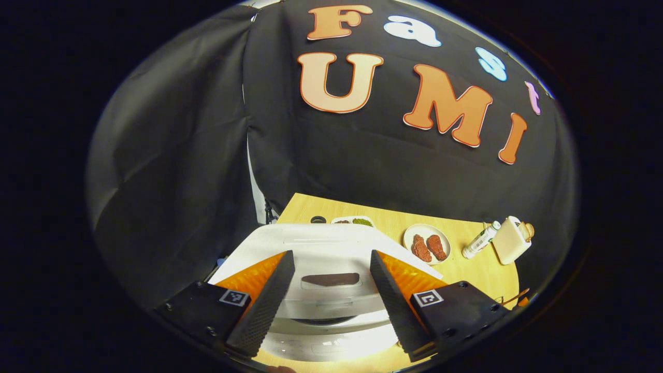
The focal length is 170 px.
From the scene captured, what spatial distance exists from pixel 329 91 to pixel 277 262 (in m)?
0.58

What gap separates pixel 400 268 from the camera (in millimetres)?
112

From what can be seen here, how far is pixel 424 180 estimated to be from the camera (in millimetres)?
597

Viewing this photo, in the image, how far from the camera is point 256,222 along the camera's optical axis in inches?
43.36

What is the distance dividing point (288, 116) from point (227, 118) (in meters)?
0.28

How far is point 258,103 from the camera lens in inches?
23.39

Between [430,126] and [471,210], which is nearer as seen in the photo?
[430,126]

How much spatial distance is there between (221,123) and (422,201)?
0.95 metres

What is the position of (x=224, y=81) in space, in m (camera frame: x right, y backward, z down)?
(-0.448, -0.434, -0.502)

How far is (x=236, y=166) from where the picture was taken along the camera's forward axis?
2.403ft

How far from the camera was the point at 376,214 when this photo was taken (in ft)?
1.97

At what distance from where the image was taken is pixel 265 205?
1.09 meters

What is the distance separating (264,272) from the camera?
4.17 inches

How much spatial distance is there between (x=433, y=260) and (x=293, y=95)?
2.752ft

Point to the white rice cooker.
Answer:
(331,342)

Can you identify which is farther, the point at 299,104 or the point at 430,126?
the point at 299,104

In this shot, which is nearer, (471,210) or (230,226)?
(471,210)

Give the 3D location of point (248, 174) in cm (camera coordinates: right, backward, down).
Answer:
(-47.9, -86.6, -8.9)
